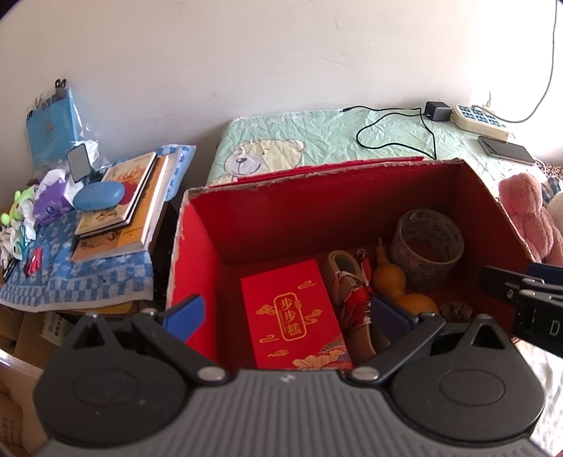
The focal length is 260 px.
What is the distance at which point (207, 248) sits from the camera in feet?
0.851

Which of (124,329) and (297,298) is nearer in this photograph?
(124,329)

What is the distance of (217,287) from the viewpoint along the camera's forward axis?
0.274 meters

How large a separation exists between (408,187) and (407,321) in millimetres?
194

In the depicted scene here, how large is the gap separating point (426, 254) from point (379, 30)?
0.486 m

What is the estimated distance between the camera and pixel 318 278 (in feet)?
0.813

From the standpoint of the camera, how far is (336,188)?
241 mm

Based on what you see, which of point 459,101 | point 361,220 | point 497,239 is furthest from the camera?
point 459,101

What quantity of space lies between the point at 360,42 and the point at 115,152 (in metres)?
0.703

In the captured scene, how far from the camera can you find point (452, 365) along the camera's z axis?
55mm

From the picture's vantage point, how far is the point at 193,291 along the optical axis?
0.201 meters

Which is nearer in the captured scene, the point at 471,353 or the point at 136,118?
the point at 471,353

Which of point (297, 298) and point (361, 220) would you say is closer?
point (297, 298)

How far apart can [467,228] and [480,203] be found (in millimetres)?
37

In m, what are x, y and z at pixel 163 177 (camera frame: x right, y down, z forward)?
(-0.252, -0.111, 0.467)

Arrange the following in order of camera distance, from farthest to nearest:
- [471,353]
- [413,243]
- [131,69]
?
1. [131,69]
2. [413,243]
3. [471,353]

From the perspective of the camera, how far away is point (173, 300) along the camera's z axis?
0.525 ft

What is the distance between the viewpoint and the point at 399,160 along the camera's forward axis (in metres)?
0.231

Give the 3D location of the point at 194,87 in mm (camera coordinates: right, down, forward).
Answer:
(-222, -340, 512)

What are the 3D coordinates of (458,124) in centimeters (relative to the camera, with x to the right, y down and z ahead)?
(41.1, -26.7, 50.2)

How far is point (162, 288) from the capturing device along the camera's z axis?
372 millimetres

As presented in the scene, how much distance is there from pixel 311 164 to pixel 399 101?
1.100ft

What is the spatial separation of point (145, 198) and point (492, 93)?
0.901m
